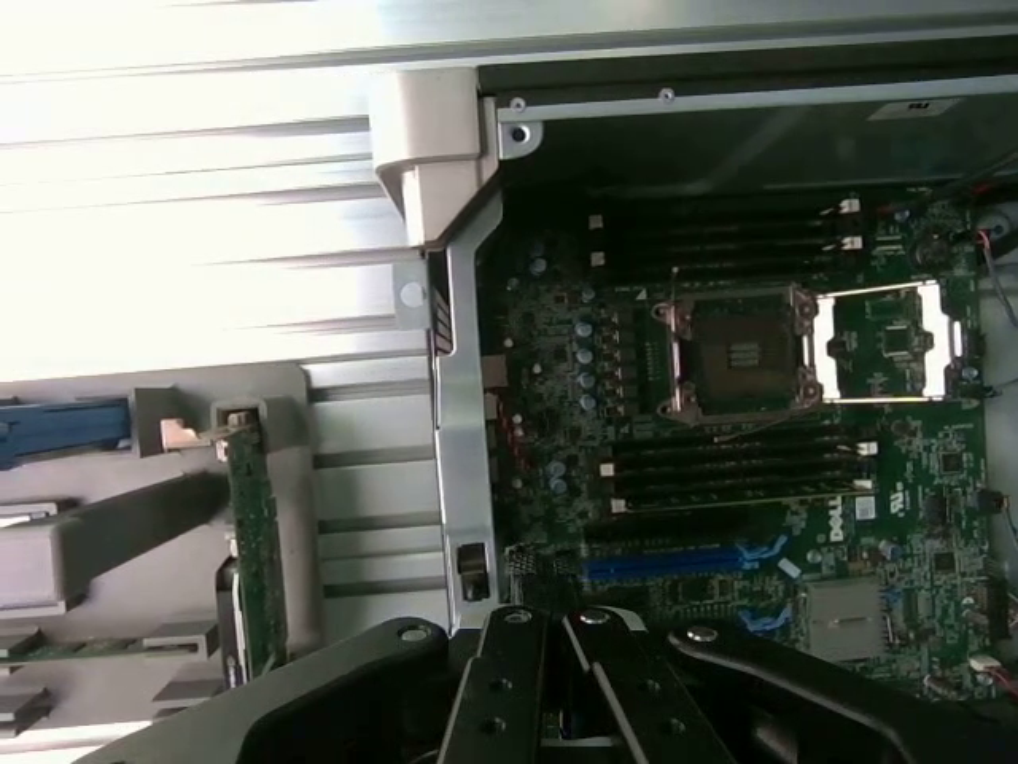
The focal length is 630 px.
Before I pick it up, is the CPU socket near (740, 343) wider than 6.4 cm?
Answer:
Yes
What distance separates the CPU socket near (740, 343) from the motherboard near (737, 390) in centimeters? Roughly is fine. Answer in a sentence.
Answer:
The direct distance between the CPU socket near (740, 343) and the motherboard near (737, 390) works out to 3 cm.
